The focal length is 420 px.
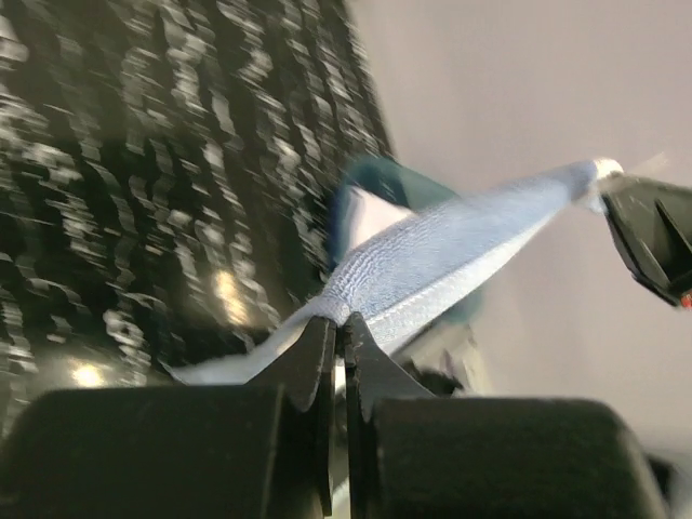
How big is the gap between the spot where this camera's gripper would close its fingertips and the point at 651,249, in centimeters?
23.2

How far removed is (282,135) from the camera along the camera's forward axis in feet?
2.155

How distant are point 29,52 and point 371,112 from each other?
53.1 centimetres

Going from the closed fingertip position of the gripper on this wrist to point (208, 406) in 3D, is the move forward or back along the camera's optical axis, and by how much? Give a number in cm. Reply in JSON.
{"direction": "back", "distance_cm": 11.5}

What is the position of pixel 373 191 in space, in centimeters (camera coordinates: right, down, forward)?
(4.4, -12.1, 71.6)

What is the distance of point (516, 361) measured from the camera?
34.40 inches

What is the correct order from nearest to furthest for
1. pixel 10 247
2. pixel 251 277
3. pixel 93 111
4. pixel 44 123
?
pixel 10 247 < pixel 44 123 < pixel 93 111 < pixel 251 277

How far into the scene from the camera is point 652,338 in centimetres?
68.9

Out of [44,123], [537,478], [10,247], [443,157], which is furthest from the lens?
[443,157]

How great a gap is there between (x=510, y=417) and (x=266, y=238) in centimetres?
59.3

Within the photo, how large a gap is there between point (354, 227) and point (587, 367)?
0.515 m

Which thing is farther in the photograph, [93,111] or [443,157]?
[443,157]

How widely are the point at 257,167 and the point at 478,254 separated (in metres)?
0.485

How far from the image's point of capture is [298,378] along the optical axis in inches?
3.27

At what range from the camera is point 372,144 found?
2.609ft

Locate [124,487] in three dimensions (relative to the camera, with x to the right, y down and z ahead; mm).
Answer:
(-16, 16, 30)

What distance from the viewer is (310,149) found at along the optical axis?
2.265 feet

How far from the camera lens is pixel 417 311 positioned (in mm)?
171

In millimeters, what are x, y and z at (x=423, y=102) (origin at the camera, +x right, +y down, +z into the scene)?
(150, -319, 831)

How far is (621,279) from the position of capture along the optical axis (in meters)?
0.696

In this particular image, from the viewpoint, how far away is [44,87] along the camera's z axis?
449mm

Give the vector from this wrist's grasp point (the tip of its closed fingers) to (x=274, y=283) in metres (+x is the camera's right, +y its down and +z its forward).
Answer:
(-0.104, 0.010, 0.458)

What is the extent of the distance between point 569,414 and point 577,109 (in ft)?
2.507

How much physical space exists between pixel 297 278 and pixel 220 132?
23.5cm

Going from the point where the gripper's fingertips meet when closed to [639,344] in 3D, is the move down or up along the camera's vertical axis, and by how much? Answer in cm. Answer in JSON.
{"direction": "down", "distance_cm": 11.7}

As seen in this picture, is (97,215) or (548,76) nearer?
(97,215)

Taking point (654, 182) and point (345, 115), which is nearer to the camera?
point (654, 182)
